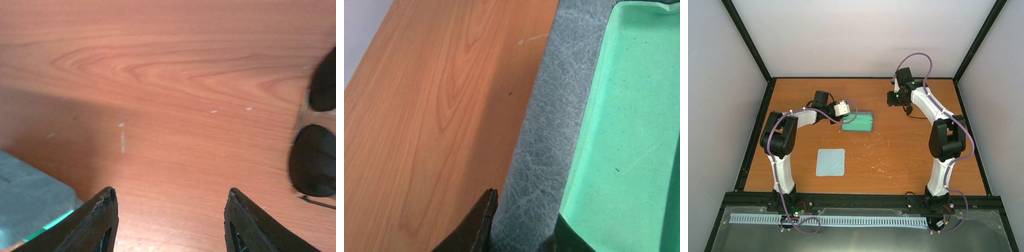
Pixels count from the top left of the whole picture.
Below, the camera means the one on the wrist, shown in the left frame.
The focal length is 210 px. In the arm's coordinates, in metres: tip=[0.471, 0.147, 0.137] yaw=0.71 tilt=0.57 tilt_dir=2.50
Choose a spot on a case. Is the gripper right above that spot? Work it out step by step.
Case: at (29, 207)
Spot straight below the gripper: (188, 163)
Error right in the image ≈ -0.117 m
Error up in the image ≈ -0.024 m
Image right, in the arm's axes = (cos(yaw), sin(yaw)) = (cos(0.71), sin(0.71)) = (0.758, 0.652)
Image up, in the arm's axes = (-sin(yaw), cos(yaw)) = (-0.652, 0.758)
Move = error right × image right + error up × image up = -0.117 × (0.758, 0.652) + (-0.024) × (-0.652, 0.758) = (-0.073, -0.094) m
Target = tip + move = (0.471, 0.147) + (-0.073, -0.094) = (0.398, 0.053) m
Distance to move = √((-0.073)² + (-0.094)²) = 0.119 m
Lined up (within 0.02 m)? 0.119 ≥ 0.02, so no
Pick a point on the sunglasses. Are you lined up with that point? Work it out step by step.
Sunglasses: at (314, 157)
Spot straight below the gripper: (188, 163)
Error right in the image ≈ 0.114 m
Error up in the image ≈ 0.008 m
Image right, in the arm's axes = (cos(yaw), sin(yaw)) = (cos(0.71), sin(0.71)) = (0.758, 0.652)
Image up, in the arm's axes = (-sin(yaw), cos(yaw)) = (-0.652, 0.758)
Move = error right × image right + error up × image up = 0.114 × (0.758, 0.652) + 0.008 × (-0.652, 0.758) = (0.081, 0.080) m
Target = tip + move = (0.471, 0.147) + (0.081, 0.080) = (0.552, 0.227) m
Distance to move = √(0.081² + 0.080²) = 0.114 m
Lined up (within 0.02 m)? 0.114 ≥ 0.02, so no
